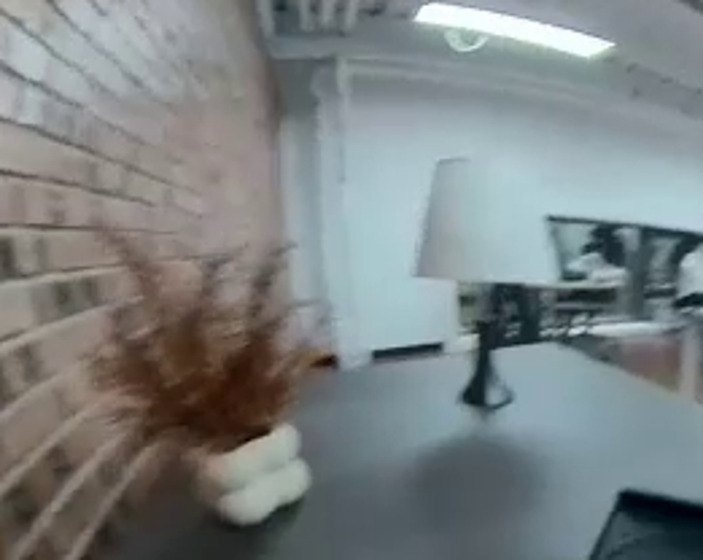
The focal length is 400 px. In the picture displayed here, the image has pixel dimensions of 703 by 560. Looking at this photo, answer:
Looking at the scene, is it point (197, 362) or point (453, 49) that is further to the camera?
point (453, 49)

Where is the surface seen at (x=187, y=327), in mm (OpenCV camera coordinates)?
(-136, 33, 364)

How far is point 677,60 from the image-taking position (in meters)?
2.631

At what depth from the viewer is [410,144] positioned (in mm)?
3571

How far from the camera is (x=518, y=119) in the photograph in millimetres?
3504

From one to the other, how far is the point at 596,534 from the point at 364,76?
12.348 ft

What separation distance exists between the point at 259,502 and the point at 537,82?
12.187 ft

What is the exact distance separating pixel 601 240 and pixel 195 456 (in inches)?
157.57

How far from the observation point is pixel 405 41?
3.146 metres

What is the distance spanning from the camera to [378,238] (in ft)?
11.925

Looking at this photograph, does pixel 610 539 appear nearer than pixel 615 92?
Yes

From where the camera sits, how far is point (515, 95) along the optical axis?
349.1 centimetres

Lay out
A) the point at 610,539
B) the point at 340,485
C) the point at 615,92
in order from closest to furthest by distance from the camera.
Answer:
the point at 610,539 < the point at 340,485 < the point at 615,92

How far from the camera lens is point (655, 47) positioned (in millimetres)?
2590

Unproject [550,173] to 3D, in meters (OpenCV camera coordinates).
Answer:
(1.695, -1.062, 3.519)

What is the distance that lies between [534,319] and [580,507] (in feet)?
5.658

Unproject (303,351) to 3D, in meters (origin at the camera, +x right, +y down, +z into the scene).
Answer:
(-0.048, 0.066, 0.416)

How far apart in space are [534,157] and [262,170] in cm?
228.3

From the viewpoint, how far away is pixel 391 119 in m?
3.569

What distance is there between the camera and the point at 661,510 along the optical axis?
0.778 feet

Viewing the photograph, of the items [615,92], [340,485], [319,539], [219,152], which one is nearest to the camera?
[319,539]

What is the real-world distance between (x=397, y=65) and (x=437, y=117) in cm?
54.2

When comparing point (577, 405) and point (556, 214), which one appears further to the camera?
point (556, 214)
